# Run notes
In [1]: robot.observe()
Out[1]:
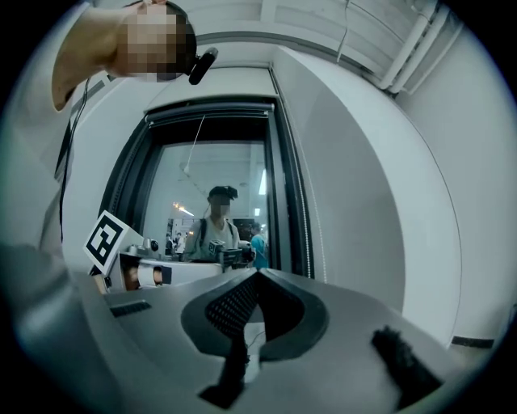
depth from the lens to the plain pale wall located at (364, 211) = 0.146m
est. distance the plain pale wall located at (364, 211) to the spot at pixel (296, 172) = 0.252m
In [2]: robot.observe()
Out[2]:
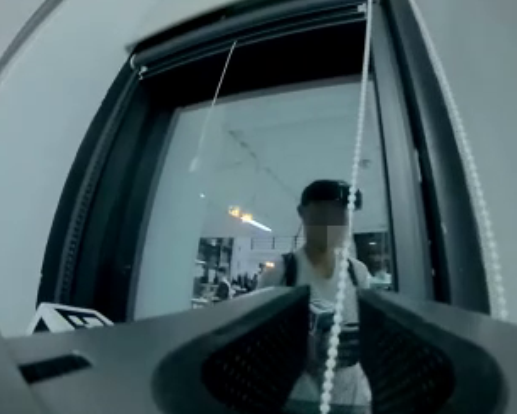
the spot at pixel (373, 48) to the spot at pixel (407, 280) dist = 0.371m
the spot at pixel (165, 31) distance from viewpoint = 0.619m
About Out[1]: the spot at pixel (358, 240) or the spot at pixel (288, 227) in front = the spot at pixel (358, 240)
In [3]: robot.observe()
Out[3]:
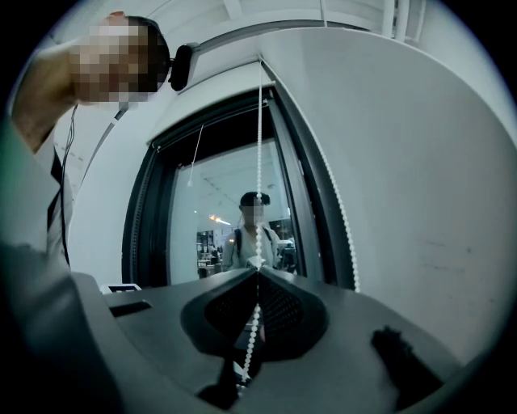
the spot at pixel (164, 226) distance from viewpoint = 0.551m
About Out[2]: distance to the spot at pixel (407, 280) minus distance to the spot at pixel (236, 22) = -0.272m
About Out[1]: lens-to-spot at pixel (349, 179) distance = 0.173m
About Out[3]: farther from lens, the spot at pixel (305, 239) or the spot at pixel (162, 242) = the spot at pixel (162, 242)
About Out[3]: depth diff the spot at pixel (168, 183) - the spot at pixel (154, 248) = 0.132m
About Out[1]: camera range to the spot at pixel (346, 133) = 0.167m
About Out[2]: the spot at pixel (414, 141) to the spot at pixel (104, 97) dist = 0.749m
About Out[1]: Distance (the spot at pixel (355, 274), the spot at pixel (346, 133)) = 0.238m
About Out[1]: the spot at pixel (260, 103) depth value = 0.496m
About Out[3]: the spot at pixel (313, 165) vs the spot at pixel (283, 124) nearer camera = the spot at pixel (313, 165)
